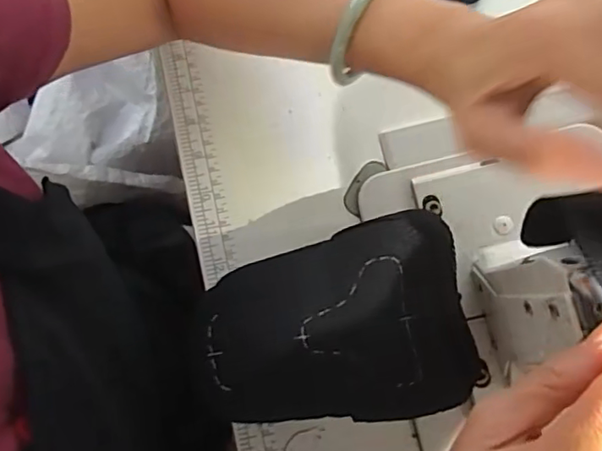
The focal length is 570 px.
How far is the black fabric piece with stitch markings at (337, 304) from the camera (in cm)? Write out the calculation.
Opposite edges: (192, 341), (475, 343)
Real size ≈ 15.6 cm
Size in pixels = √((475 − 192)² + (343 − 341)²) = 283 px
Depth = focal length × real size / size in pixels = 570 × 15.6 / 283 = 31.4 cm
